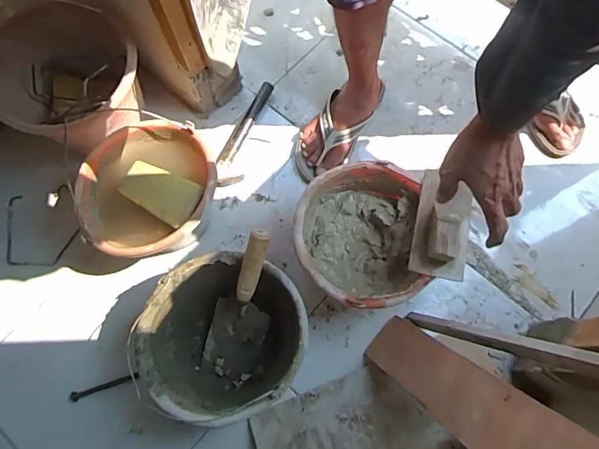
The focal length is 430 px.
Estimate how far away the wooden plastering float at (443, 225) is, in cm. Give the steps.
Edges: (438, 171), (423, 274)
True size ≈ 16.2 cm
Size in the image = √((438 - 423)² + (274 - 171)²) = 104 px
Depth = focal length × true size / size in the image = 430 × 16.2 / 104 = 67.0 cm
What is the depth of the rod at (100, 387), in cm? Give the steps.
Edges: (69, 398), (139, 375)
True size ≈ 13.7 cm
Size in the image = √((139 - 69)² + (398 - 375)²) = 74 px
Depth = focal length × true size / size in the image = 430 × 13.7 / 74 = 79.6 cm
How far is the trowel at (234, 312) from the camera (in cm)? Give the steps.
Edges: (264, 231), (224, 378)
True size ≈ 25.7 cm
Size in the image = √((264 - 224)² + (378 - 231)²) = 152 px
Depth = focal length × true size / size in the image = 430 × 25.7 / 152 = 72.7 cm
